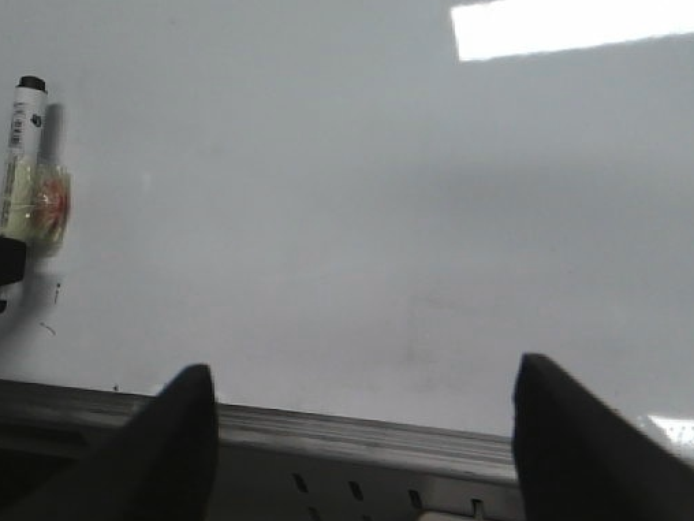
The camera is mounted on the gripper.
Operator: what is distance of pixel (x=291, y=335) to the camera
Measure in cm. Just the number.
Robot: 33.5
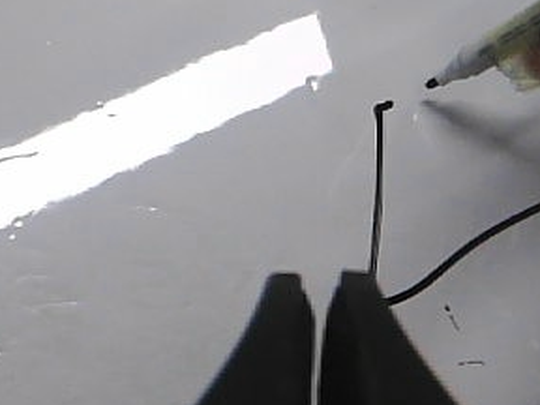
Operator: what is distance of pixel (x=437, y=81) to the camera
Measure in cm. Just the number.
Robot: 45.5
